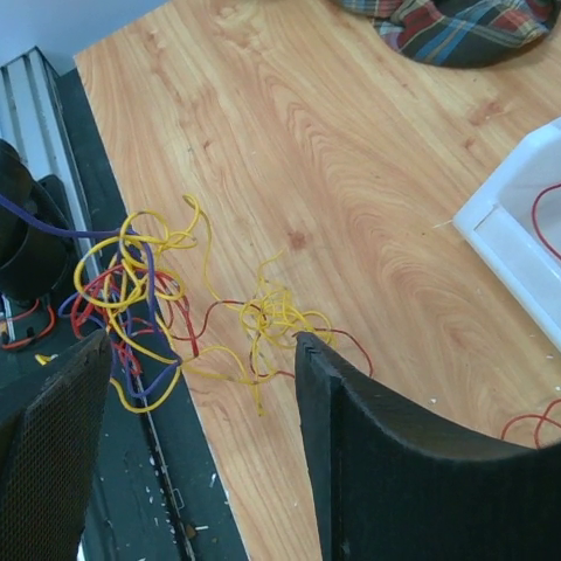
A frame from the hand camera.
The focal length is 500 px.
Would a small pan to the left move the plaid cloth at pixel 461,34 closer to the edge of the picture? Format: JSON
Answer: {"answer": "yes"}
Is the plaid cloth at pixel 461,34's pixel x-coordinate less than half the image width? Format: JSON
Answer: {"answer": "no"}
